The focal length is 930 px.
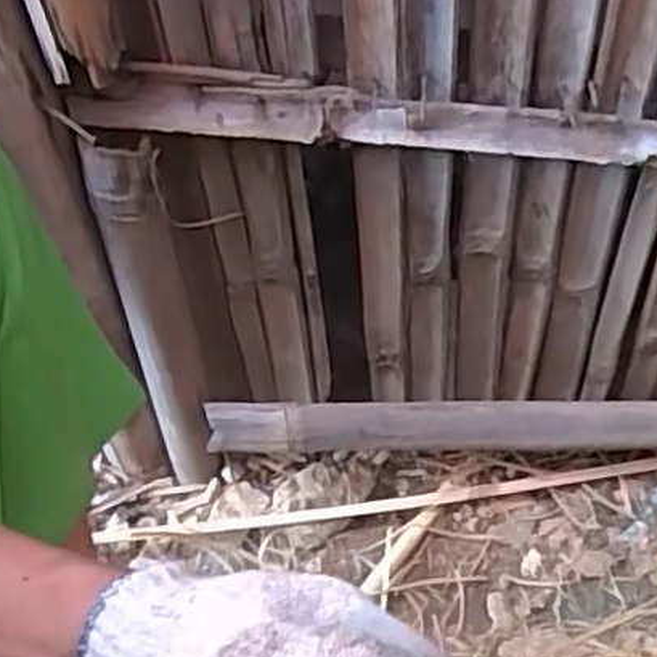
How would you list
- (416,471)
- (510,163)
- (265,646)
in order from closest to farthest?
(265,646) < (510,163) < (416,471)

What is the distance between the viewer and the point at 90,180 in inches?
25.53

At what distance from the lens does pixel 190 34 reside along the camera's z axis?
622 millimetres

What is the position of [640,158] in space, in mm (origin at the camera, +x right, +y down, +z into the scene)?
(209, -114, 628)

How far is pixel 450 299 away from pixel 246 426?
209 millimetres

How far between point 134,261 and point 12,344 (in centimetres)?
14.8

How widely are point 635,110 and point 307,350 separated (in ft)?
1.106

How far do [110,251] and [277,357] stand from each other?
19.1 cm

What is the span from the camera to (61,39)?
0.569 metres

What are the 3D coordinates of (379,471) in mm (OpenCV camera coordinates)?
(52, 143, 928)

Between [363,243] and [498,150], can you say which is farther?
[363,243]

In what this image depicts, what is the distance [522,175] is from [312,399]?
287 mm

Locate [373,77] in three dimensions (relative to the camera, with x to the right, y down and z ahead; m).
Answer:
(0.030, -0.162, 0.621)

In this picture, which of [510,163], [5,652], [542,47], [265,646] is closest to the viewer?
[265,646]

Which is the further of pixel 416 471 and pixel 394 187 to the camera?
pixel 416 471

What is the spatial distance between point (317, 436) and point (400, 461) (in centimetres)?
14.8

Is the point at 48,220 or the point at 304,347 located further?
the point at 304,347

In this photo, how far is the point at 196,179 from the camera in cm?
68.2

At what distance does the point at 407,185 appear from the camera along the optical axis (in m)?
0.690

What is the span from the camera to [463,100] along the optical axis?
2.099 feet

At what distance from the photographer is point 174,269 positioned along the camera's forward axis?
74.0 cm

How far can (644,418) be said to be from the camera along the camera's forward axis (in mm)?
808

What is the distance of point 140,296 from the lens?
2.431ft
